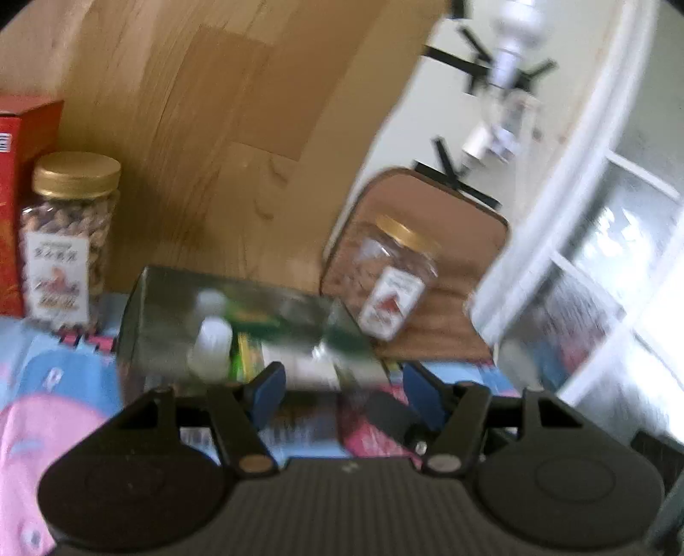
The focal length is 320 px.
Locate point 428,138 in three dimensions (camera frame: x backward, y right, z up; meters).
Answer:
(-0.403, 0.109, 0.219)

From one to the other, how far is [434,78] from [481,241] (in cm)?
30.8

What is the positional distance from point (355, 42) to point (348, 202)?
214mm

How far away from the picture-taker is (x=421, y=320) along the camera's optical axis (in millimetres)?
550

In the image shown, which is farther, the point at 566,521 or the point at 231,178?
the point at 231,178

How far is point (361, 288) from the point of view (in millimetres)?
390

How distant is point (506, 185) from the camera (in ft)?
1.69

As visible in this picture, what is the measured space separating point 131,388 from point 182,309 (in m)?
0.08

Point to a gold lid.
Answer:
(77,176)

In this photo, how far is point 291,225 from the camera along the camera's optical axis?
40.8 cm

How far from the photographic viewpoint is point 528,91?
34.7cm

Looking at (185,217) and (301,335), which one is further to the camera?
(185,217)

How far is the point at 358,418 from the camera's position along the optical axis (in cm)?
25.0

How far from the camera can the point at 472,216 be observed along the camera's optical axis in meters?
0.50

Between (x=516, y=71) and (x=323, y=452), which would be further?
(x=516, y=71)

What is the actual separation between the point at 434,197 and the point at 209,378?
398 millimetres

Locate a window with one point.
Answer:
[620, 265]

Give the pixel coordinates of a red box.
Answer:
(17,192)

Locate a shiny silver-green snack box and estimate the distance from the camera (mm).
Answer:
[240,325], 233 mm

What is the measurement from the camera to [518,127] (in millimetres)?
380

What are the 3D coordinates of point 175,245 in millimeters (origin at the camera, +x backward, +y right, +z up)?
(-348, -217, 61)
